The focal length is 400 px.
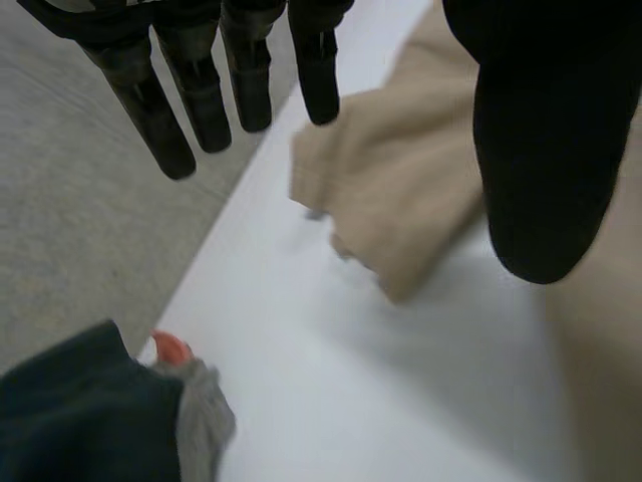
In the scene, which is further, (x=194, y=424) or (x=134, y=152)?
(x=134, y=152)

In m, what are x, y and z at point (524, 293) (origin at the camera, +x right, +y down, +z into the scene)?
(0.110, 0.027, 0.214)

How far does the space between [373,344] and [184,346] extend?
299mm

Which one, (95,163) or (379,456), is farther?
(95,163)

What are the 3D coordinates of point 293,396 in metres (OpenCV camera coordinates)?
(-0.022, 0.119, 0.308)

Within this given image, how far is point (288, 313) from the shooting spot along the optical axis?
0.37 metres

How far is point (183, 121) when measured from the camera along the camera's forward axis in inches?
26.46

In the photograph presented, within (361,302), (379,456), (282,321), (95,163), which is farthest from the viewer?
(95,163)

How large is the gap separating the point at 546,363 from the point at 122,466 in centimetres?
30.4

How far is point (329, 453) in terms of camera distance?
0.835 ft

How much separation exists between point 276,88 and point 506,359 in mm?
690

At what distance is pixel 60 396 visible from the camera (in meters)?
0.31

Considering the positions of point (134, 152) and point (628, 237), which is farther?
point (134, 152)

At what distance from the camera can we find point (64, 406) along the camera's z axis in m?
0.30

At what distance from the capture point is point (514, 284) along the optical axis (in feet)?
0.73

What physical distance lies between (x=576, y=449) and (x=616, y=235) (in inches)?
3.90

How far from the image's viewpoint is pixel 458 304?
0.24 metres

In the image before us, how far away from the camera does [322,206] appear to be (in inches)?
15.82

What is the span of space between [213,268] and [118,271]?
6.86 inches

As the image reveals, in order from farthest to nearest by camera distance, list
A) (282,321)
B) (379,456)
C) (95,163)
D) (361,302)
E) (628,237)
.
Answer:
(95,163), (282,321), (361,302), (379,456), (628,237)

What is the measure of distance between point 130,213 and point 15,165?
163mm

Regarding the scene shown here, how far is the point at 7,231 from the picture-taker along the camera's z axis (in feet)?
1.83

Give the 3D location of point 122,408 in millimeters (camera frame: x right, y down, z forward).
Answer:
(-162, 133, 317)
